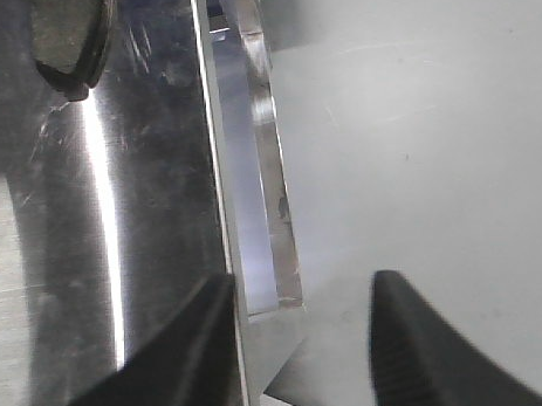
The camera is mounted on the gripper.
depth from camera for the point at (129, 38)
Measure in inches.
~10.9in

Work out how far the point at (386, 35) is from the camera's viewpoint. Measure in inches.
~42.4in

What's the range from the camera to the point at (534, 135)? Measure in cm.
~103.3cm

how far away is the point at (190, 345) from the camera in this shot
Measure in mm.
~91mm

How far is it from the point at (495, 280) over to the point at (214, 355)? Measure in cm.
~99.8cm

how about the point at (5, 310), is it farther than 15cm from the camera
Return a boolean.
true

